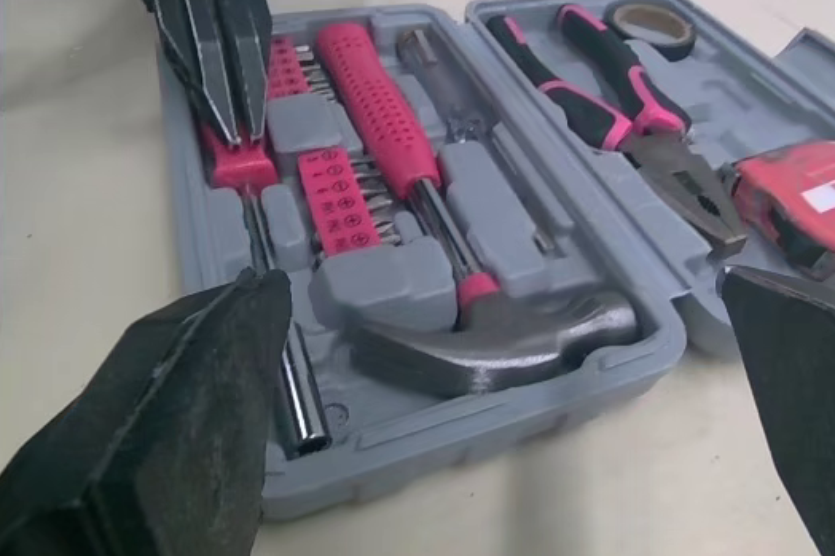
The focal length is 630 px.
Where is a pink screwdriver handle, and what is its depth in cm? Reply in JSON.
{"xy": [386, 121], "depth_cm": 21.5}
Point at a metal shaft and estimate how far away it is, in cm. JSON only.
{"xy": [303, 408], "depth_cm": 14.1}
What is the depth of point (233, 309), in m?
0.08
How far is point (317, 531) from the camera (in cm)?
14.0
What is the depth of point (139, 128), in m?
0.23
